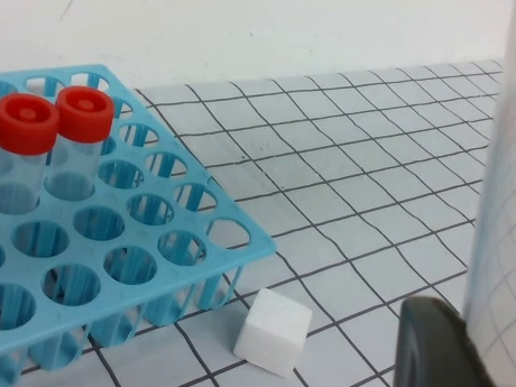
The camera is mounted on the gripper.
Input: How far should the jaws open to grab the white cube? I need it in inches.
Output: 1.4
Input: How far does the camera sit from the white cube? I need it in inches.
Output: 14.8
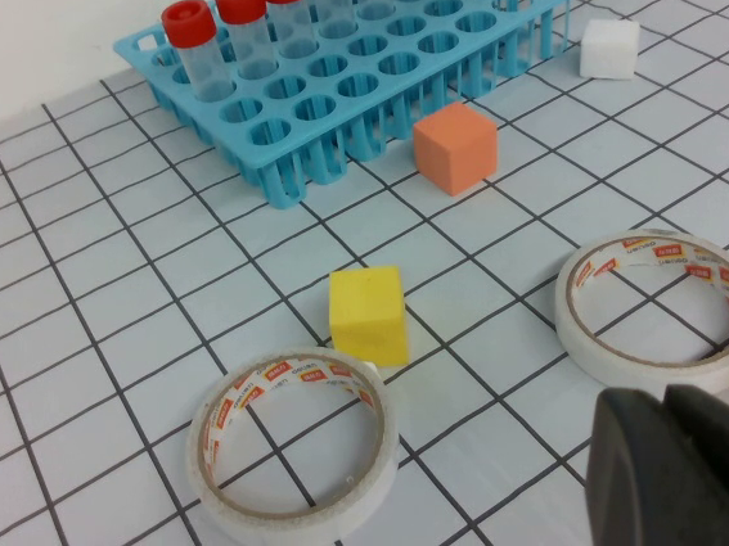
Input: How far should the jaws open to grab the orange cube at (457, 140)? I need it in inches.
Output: 2.2
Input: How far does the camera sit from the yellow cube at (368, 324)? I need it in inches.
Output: 14.0
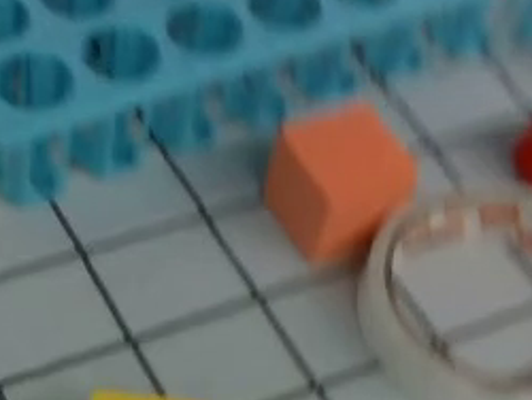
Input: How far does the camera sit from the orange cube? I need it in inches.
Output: 16.8
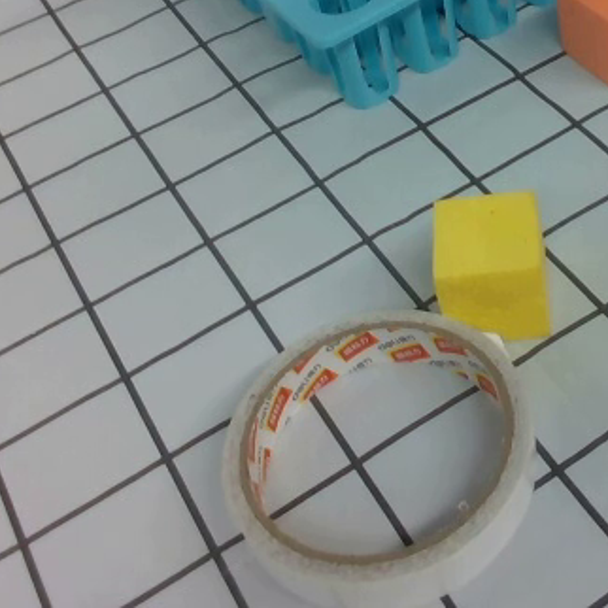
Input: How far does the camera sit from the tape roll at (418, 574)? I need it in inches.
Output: 12.1
